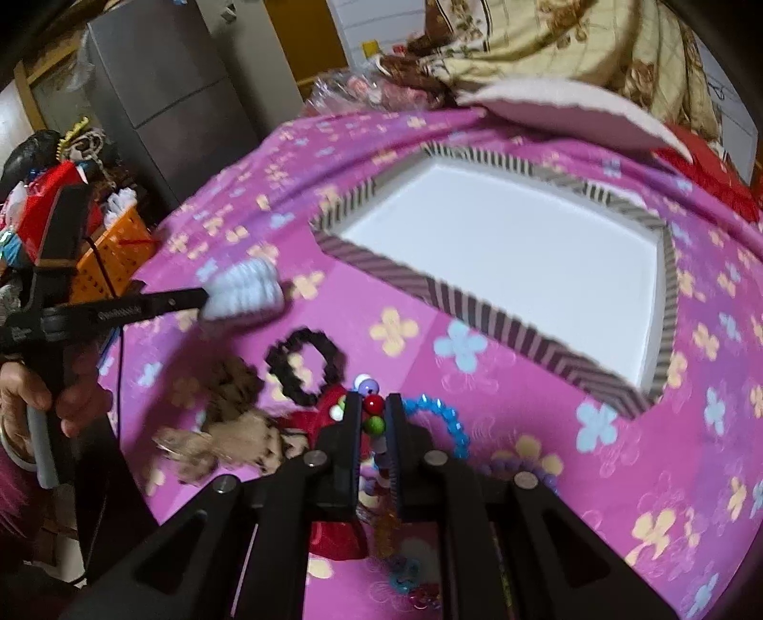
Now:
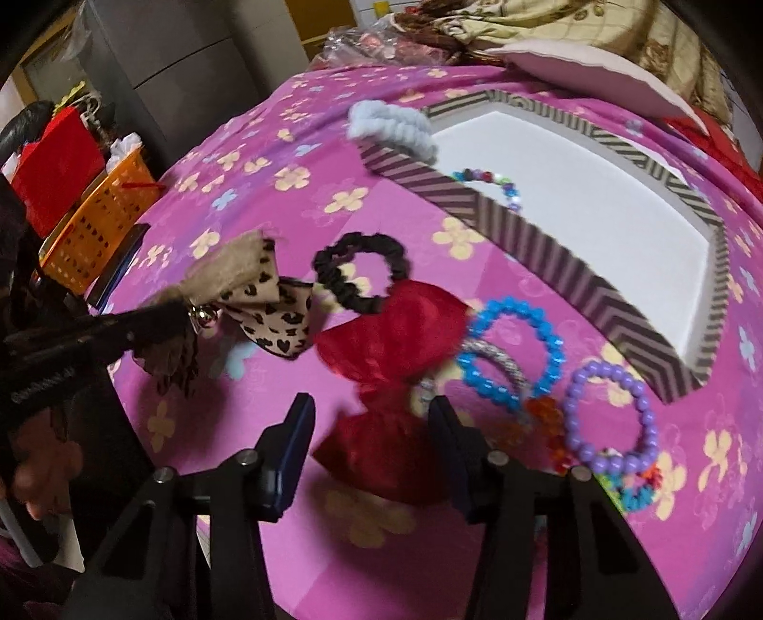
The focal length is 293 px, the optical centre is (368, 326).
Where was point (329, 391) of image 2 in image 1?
hidden
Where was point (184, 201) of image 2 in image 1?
[173, 265]
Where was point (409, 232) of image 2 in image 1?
[351, 324]
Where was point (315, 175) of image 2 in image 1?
[282, 254]
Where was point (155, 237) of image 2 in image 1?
hidden
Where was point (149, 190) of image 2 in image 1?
[144, 246]
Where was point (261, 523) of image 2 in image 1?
hidden
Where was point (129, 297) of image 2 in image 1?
[127, 355]
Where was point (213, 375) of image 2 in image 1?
hidden
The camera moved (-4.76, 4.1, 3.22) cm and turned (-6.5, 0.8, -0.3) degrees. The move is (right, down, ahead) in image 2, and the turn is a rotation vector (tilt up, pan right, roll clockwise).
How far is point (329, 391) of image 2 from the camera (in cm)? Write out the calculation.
Same point in image 1: hidden, so can't triangulate
Depth by eye ≈ 16.1 cm
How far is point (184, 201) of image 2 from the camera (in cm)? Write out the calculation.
Same point in image 1: (173, 265)
Lens distortion: too large to triangulate
Depth by eye ≈ 34.8 cm
